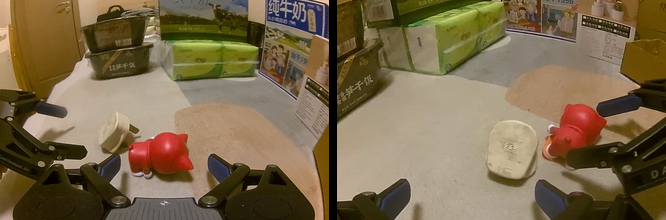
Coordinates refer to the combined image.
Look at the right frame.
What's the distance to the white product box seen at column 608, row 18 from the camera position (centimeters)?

About 32.4cm.

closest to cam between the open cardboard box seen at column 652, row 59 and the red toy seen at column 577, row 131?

The red toy.

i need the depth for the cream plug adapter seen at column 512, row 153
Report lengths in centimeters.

About 17.7cm.

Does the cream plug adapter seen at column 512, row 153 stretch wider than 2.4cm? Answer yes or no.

Yes.

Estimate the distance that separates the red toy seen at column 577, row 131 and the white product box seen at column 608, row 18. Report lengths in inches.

About 12.4in.

